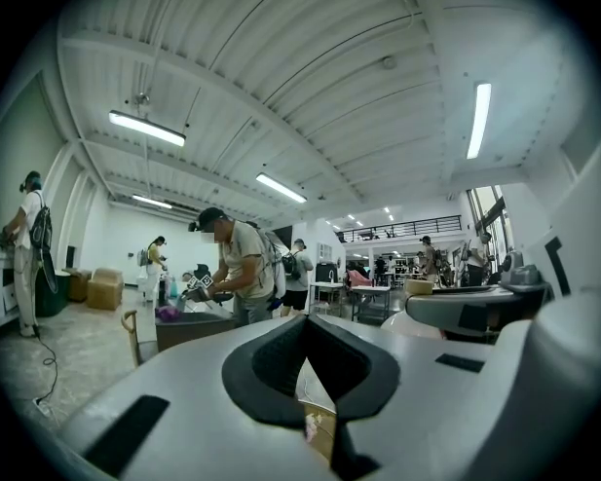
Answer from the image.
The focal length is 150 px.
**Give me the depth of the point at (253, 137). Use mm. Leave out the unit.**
1848

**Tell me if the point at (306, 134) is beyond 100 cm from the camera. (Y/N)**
Y

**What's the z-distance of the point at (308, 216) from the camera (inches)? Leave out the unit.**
174.3

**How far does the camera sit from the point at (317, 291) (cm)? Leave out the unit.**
376.2

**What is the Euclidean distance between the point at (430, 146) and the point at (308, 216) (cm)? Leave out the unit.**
343.3

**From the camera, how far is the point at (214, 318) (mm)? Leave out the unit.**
764

